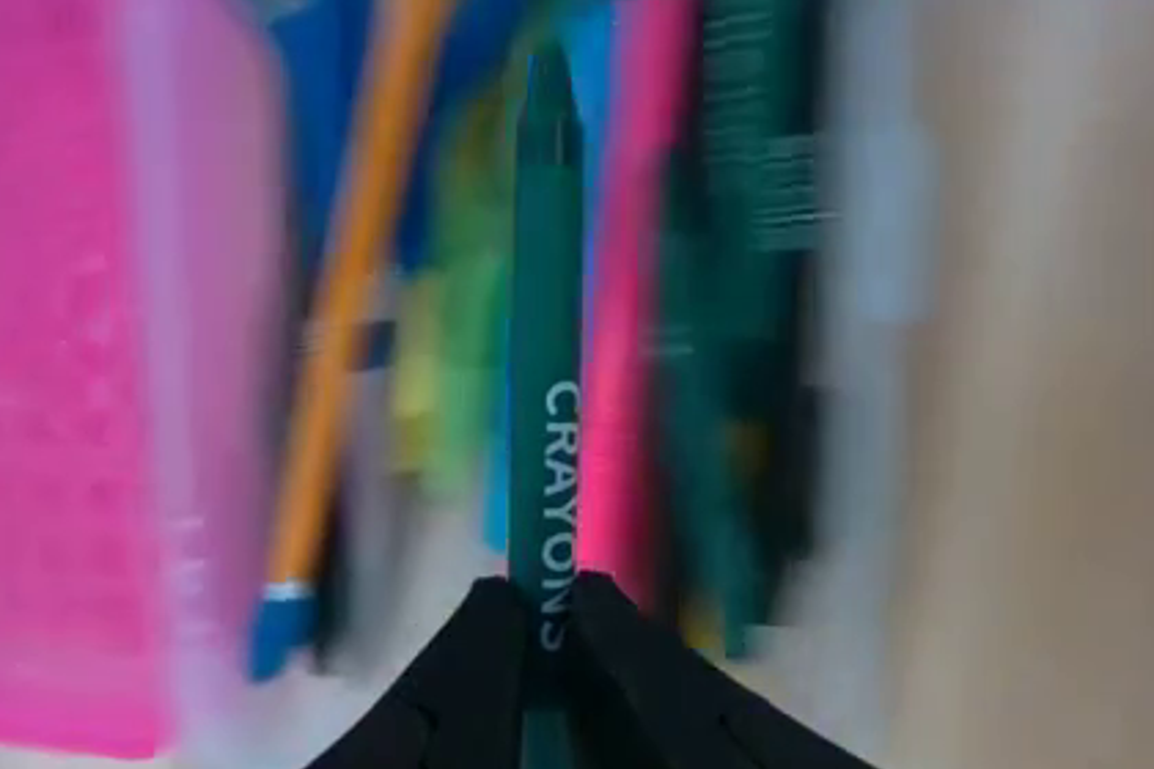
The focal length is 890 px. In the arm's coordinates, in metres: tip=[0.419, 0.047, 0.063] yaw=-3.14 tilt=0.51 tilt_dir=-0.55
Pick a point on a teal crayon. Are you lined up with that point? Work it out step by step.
Teal crayon: at (545, 325)
Where the gripper would land: (647, 559)
Error right in the image ~ 0.002 m
Error up in the image ~ 0.036 m
Image right, in the arm's axes = (cos(yaw), sin(yaw)) = (cos(-3.14), sin(-3.14)) = (-1.000, -0.002)
Image up, in the arm's axes = (-sin(yaw), cos(yaw)) = (0.002, -1.000)
Move = error right * image right + error up * image up = 0.002 * (-1.000, -0.002) + 0.036 * (0.002, -1.000) = (-0.002, -0.036) m
Target = tip + move = (0.419, 0.047) + (-0.002, -0.036) = (0.417, 0.011) m
Length of the move = sqrt((-0.002)**2 + (-0.036)**2) = 0.036 m
Lined up (within 0.02 m)? 0.036 >= 0.02, so no
